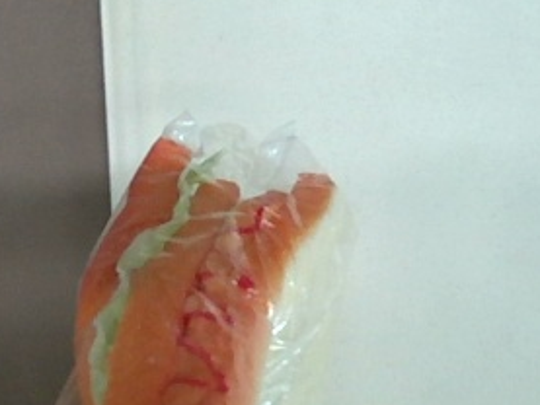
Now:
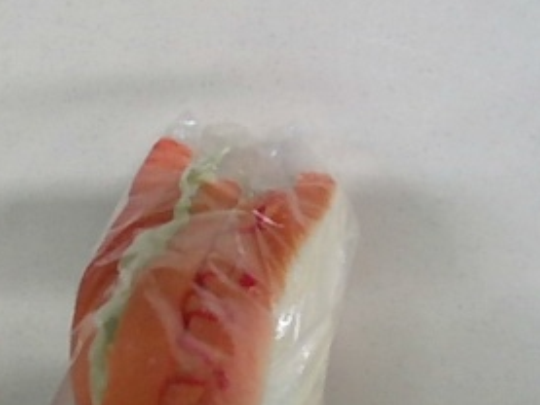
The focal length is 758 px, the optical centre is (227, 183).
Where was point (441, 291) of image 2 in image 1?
[488, 235]
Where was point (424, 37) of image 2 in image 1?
[475, 63]
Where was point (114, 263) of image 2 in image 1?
moved
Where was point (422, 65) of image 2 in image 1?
[474, 81]
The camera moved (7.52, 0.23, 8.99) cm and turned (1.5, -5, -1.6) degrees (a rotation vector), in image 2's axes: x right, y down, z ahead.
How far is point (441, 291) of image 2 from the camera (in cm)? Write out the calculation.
In image 1: (488, 235)
Lens distortion: small
Corrected for the turn = (488, 235) rotated by (-1.5, 5, 1.6) degrees = (563, 266)
Shift in x = 563 − 441 = 122 px
Pixels from centre = 563 − 227 = 336 px
Depth = (focal length × move right − pixels from centre × move ahead) ÷ shift = (758 × 7.52 − 336 × 8.99) ÷ 122 = (5700.16 − 3020.64) ÷ 122 = 2679.52 ÷ 122 = 22.0 cm
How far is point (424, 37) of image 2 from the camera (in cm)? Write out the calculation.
In image 1: (475, 63)
Lens distortion: small
Corrected for the turn = (475, 63) rotated by (-1.5, 5, 1.6) degrees = (553, 88)
Shift in x = 553 − 424 = 129 px
Pixels from centre = 553 − 227 = 326 px
Depth = (focal length × move right − pixels from centre × move ahead) ÷ shift = (758 × 7.52 − 326 × 8.99) ÷ 129 = (5700.16 − 2930.74) ÷ 129 = 2769.42 ÷ 129 = 21.5 cm
